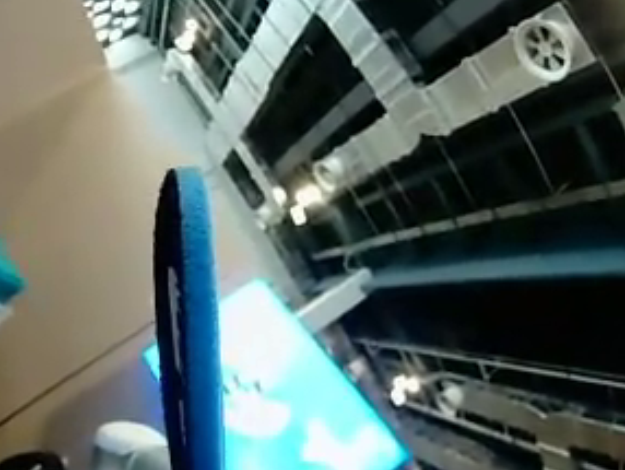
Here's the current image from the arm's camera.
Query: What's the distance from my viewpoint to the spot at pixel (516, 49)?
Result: ~3355 mm
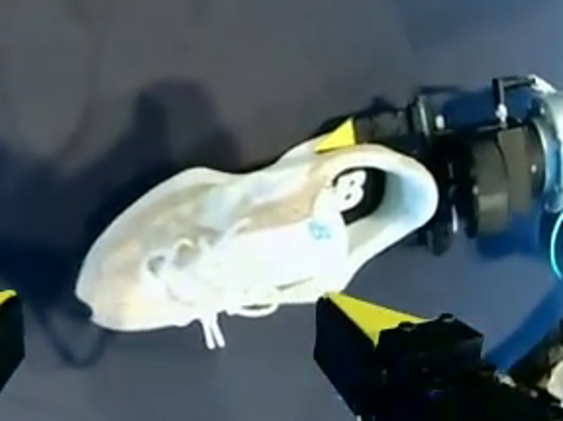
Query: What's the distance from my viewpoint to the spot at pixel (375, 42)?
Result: ~387 mm
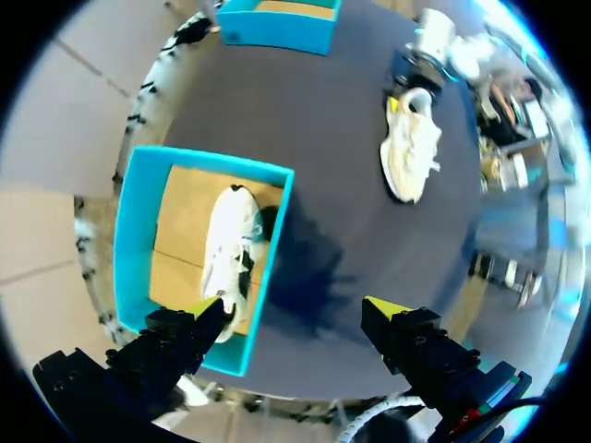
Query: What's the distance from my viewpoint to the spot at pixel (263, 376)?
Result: ~424 mm
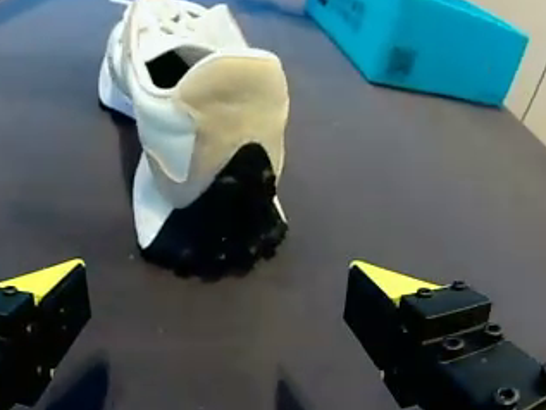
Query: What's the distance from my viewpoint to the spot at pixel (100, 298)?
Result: ~175 mm
